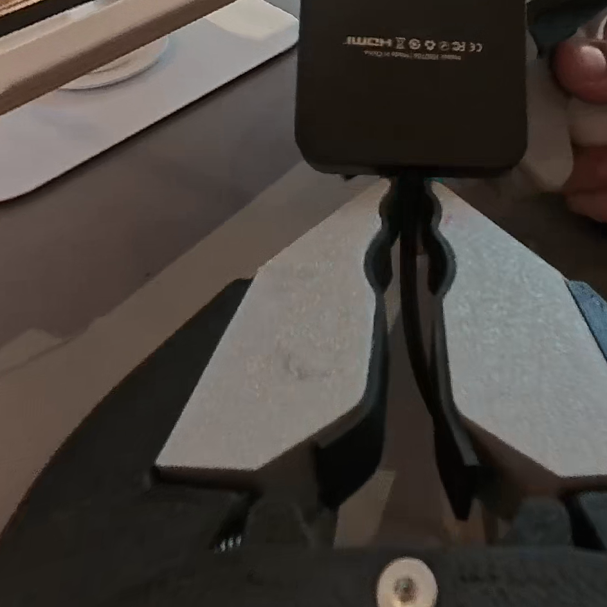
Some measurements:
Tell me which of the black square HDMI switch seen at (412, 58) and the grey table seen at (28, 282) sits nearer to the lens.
The black square HDMI switch.
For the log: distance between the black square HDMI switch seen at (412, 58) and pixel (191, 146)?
About 0.206 m.
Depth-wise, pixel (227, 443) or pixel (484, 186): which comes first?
Pixel (227, 443).
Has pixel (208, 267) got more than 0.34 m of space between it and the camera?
No.
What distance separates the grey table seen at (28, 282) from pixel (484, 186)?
About 0.218 m.
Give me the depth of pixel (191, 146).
About 0.297 m.
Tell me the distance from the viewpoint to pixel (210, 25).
About 0.354 m.
